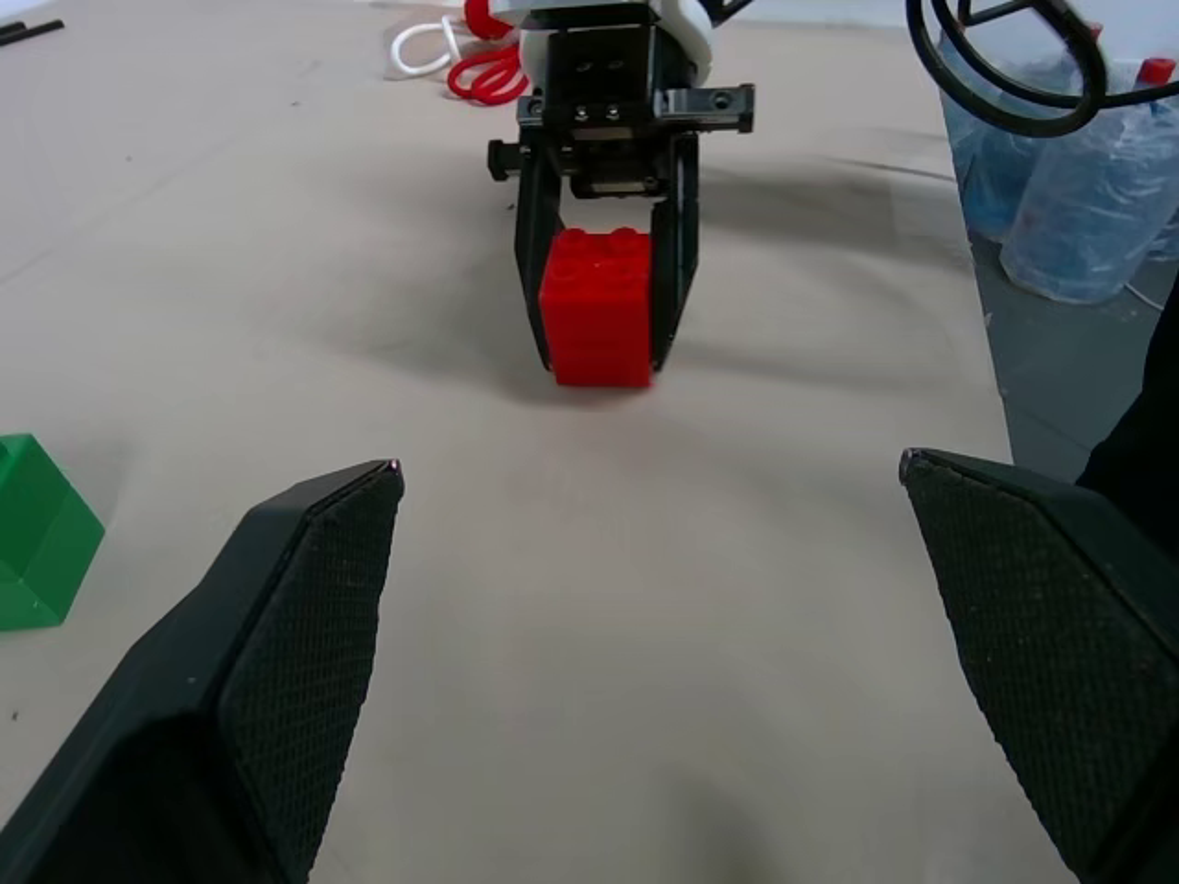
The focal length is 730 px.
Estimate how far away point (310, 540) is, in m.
0.072
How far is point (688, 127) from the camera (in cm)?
22.7
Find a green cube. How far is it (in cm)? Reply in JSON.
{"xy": [50, 533], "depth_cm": 17.4}
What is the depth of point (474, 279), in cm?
28.1
